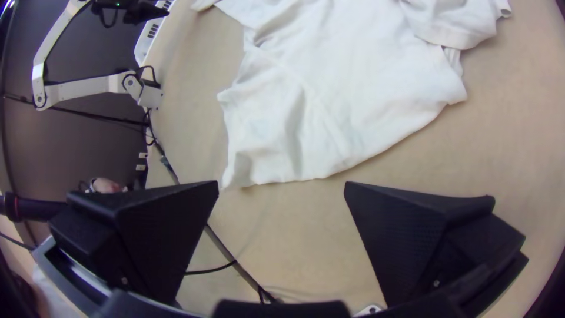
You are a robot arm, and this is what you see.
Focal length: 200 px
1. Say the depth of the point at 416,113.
Somewhere near 16.3 cm.
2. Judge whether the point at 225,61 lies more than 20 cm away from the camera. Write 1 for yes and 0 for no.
1
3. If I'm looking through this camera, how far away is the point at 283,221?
About 22.8 cm from the camera.
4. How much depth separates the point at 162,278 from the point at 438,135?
About 9.7 cm further away.
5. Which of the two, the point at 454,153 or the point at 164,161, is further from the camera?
The point at 164,161 is further.
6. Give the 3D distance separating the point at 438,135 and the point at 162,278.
Estimated: 22.1 cm.
